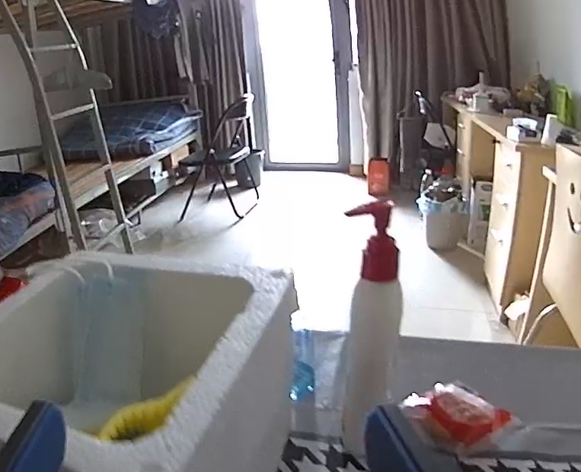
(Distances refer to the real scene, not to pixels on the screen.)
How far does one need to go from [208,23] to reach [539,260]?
120.97 inches

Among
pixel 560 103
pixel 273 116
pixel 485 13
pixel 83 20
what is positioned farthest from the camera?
pixel 273 116

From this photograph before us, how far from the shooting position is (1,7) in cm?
143.0

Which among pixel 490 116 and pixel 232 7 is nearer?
pixel 490 116

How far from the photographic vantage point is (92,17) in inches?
105.19

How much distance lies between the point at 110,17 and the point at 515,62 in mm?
2913

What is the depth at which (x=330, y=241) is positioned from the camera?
8.586ft

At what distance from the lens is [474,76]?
130.16 inches

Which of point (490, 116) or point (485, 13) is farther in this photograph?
point (485, 13)

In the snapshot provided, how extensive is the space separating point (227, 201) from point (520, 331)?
2220 millimetres

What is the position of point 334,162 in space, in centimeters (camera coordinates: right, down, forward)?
(38.0, -62.0, 391.7)

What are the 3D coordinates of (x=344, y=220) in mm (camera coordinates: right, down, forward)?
(338, -99, 2908)

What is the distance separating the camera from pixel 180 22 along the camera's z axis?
3094mm

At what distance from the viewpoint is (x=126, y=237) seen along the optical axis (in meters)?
2.17

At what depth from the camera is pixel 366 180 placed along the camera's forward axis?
11.255 ft

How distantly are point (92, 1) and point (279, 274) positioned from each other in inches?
100.53

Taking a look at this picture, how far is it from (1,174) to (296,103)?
252.9 cm

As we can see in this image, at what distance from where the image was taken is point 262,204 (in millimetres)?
3233

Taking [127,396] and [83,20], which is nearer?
[127,396]

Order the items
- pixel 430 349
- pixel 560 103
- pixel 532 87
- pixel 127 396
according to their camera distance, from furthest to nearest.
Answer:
pixel 532 87 → pixel 560 103 → pixel 430 349 → pixel 127 396

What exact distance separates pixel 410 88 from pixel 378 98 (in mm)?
266

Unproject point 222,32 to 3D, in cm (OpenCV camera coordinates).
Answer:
(-48.3, -163.2, 345.3)

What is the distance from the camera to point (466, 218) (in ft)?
8.00
